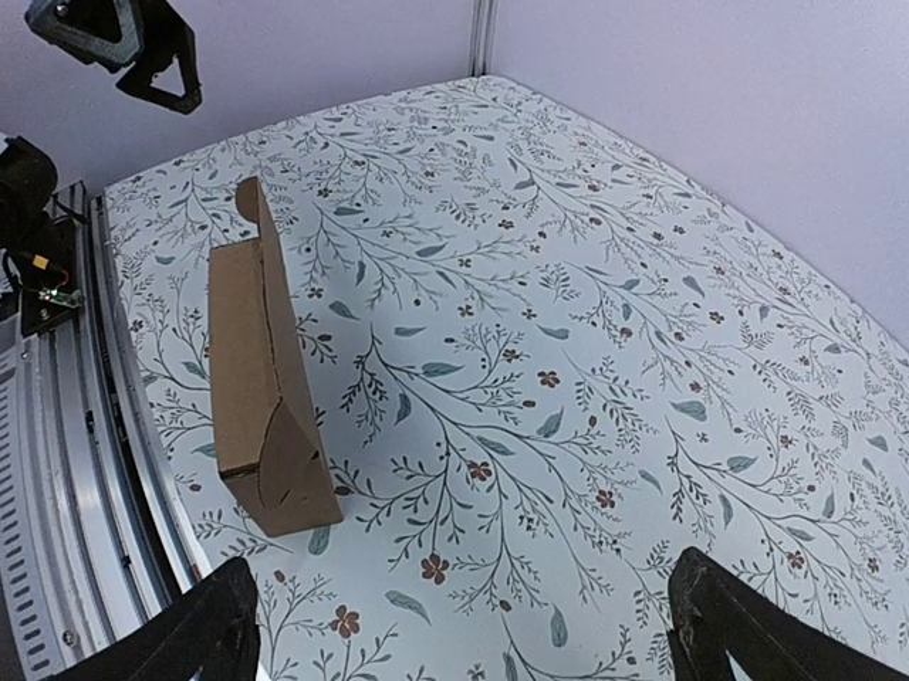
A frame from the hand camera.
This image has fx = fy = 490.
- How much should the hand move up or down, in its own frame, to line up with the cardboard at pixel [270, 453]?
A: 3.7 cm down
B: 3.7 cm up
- A
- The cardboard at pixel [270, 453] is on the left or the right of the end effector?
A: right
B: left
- B
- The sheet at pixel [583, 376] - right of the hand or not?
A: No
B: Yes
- B
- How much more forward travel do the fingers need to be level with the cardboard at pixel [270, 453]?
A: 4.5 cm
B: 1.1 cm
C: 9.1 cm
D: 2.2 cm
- C
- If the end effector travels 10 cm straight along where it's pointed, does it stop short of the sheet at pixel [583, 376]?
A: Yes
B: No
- A
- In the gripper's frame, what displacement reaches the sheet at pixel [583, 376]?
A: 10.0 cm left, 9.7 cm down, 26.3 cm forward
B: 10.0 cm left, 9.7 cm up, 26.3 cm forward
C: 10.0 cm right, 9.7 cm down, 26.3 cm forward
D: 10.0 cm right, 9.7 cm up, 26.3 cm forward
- C
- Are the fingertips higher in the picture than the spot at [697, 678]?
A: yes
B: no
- A
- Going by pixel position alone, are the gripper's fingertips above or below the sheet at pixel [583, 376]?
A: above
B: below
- B
